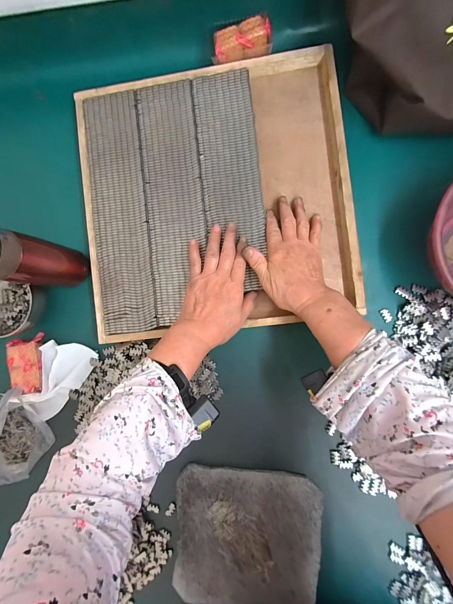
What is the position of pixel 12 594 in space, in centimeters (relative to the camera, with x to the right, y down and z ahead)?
(-14.3, 19.6, 17.7)

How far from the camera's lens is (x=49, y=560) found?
193 millimetres

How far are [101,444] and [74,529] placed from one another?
0.197 feet

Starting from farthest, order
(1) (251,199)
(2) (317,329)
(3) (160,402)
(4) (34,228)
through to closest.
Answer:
(4) (34,228) → (1) (251,199) → (2) (317,329) → (3) (160,402)

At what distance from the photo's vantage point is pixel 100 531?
0.728ft

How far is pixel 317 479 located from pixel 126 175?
1.820 ft

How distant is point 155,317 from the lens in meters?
0.40

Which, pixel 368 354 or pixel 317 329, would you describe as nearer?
pixel 368 354

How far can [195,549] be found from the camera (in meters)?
0.41

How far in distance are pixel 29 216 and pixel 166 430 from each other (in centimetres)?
65.4

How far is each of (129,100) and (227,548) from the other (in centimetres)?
70.7

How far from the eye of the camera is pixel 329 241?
405 mm

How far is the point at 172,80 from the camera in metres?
0.41

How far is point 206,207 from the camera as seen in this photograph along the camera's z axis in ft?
1.31

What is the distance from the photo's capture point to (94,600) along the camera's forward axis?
0.19 meters

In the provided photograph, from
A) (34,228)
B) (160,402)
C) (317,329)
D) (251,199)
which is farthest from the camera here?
(34,228)

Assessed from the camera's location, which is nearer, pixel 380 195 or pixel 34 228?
pixel 380 195

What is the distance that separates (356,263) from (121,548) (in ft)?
1.37

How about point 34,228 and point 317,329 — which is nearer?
point 317,329

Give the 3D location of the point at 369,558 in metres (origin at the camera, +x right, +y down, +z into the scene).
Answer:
(0.214, 0.385, 0.398)

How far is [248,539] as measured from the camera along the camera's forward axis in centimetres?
40.1

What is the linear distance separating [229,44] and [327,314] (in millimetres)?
406

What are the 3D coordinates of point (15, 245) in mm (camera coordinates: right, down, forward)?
(-243, -66, 305)
